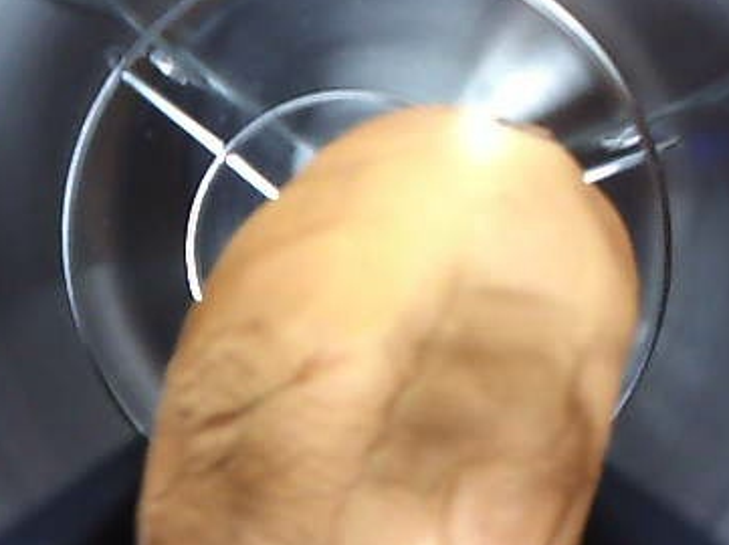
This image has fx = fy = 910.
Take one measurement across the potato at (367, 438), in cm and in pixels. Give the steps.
Actual size ~ 4.4 cm
Opposite edges: (164, 389), (593, 494)
Apparent size = sqrt((593 - 164)**2 + (494 - 389)**2) = 442 px
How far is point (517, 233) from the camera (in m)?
0.086
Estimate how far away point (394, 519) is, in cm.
7.9
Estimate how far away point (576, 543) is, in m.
0.094
